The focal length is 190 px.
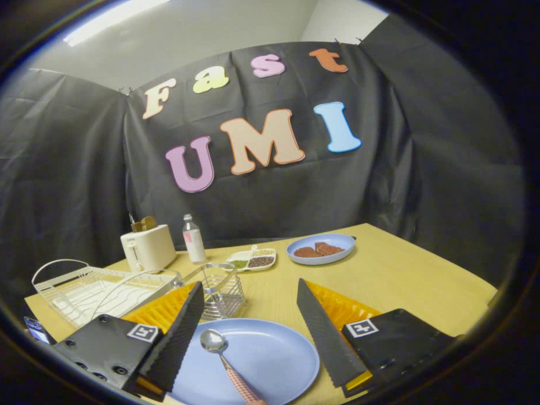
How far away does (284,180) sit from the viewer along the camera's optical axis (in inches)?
34.93

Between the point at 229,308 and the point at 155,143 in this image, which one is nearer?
the point at 229,308

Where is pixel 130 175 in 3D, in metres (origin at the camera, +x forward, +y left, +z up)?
(0.912, 0.835, 0.200)

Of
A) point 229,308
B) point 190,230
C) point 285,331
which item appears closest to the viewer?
point 285,331

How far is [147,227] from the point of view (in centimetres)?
59.7

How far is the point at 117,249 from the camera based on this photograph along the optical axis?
0.74 m

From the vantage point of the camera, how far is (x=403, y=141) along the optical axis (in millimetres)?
711

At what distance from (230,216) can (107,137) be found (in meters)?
0.97

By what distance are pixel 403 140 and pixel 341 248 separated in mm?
694

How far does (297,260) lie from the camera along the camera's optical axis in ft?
1.56

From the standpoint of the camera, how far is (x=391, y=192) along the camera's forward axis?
758mm

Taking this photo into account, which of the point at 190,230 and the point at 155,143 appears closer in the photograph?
the point at 190,230

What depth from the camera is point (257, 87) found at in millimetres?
862

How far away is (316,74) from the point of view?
807 millimetres

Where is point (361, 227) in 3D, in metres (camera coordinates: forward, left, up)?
(0.758, -0.403, -0.118)

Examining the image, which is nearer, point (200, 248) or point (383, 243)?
point (383, 243)

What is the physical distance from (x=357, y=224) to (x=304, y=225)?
0.826 ft

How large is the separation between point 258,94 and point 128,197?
1.00 metres

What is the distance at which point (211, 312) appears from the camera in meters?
0.25

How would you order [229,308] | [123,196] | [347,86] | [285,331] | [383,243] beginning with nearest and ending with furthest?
1. [285,331]
2. [229,308]
3. [383,243]
4. [347,86]
5. [123,196]

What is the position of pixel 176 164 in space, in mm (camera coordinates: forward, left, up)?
(945, 516, 248)

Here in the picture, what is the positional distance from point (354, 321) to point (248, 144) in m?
0.92

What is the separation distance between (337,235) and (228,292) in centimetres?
42.7
